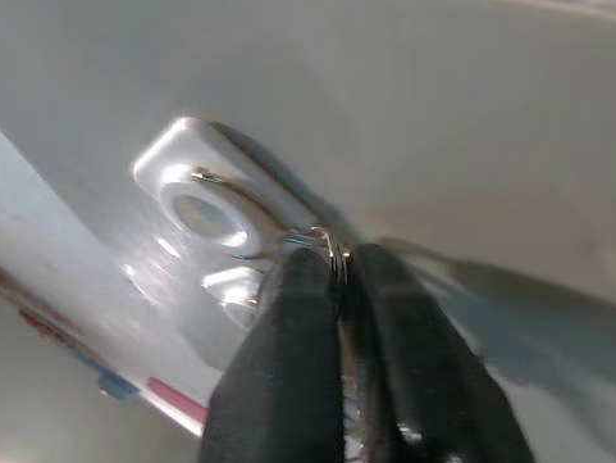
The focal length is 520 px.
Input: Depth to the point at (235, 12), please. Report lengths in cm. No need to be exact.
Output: 8
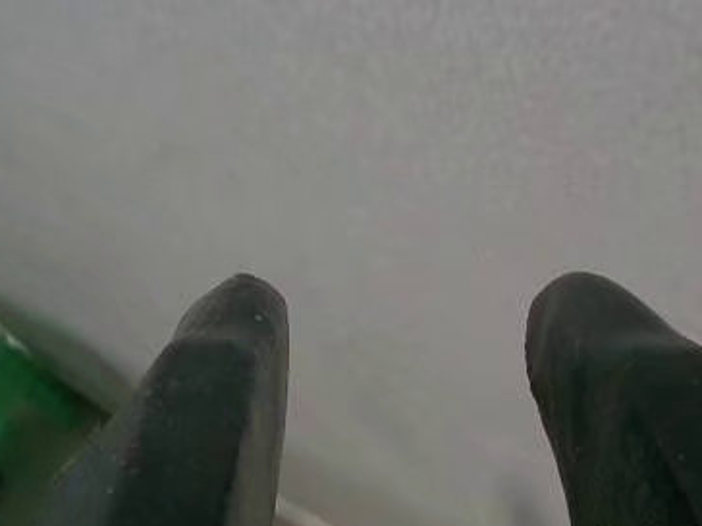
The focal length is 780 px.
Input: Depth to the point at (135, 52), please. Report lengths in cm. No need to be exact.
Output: 24
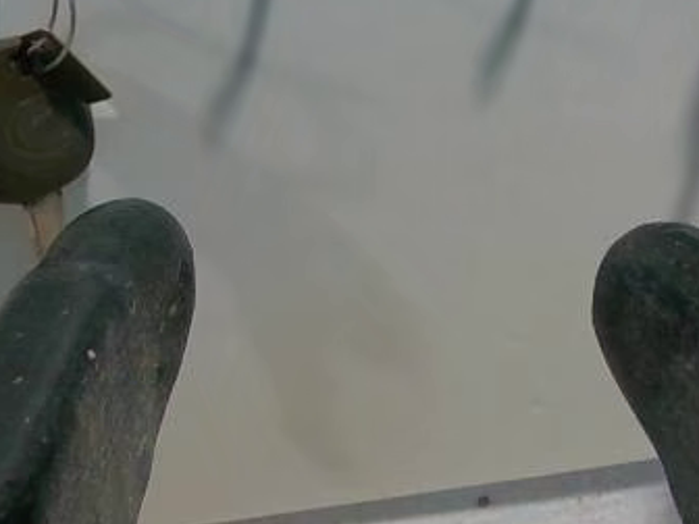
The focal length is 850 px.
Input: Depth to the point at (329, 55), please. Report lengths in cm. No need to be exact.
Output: 20
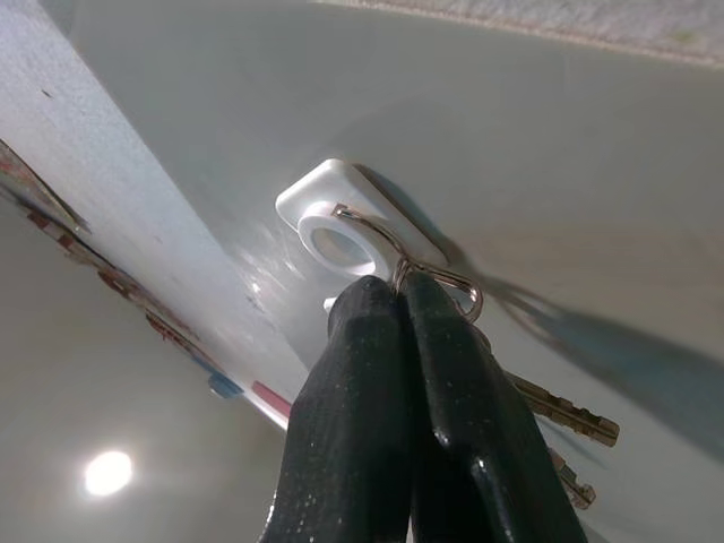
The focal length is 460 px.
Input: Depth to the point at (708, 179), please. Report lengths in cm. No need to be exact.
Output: 6
